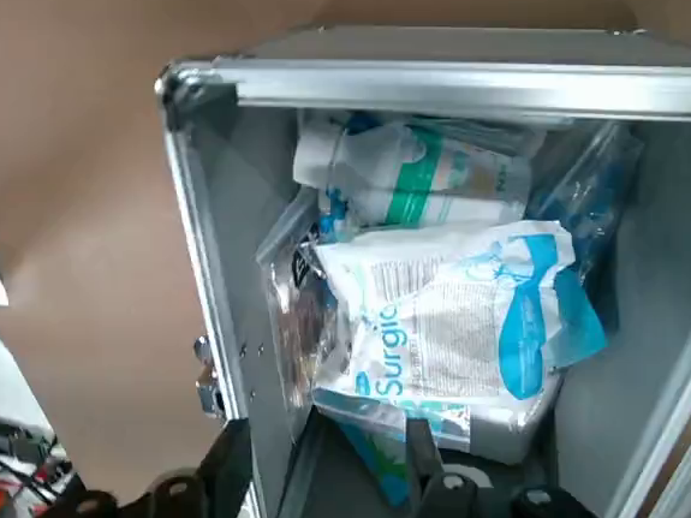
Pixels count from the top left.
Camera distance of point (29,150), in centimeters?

28.6 cm

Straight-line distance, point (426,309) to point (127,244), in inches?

8.0 in

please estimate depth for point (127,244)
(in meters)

0.307 m

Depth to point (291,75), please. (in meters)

0.114 m

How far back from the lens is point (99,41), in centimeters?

24.3 cm

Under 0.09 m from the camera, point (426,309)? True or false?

false

